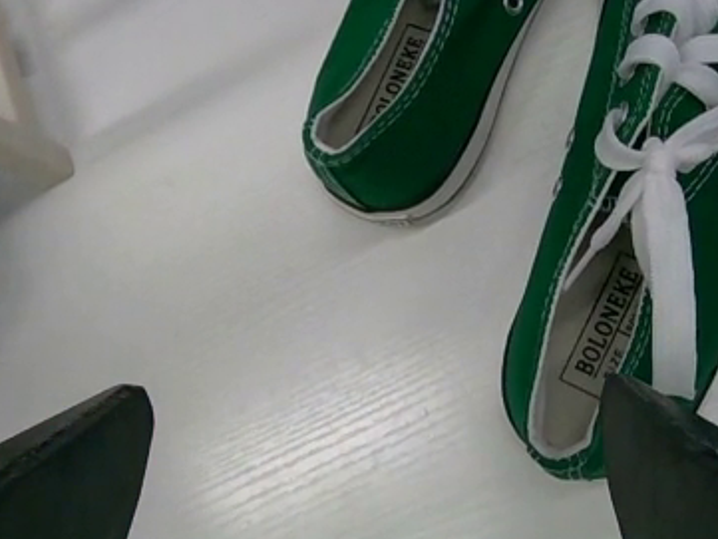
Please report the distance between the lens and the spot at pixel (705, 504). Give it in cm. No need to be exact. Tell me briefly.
Estimated at 10 centimetres.
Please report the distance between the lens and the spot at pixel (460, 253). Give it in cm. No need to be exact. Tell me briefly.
Estimated at 30 centimetres.
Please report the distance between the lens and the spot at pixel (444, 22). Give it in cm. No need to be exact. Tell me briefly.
Estimated at 25 centimetres.
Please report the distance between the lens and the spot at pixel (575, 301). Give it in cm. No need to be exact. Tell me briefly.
Estimated at 25 centimetres.
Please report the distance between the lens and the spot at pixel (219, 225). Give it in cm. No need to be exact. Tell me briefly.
Estimated at 34 centimetres.
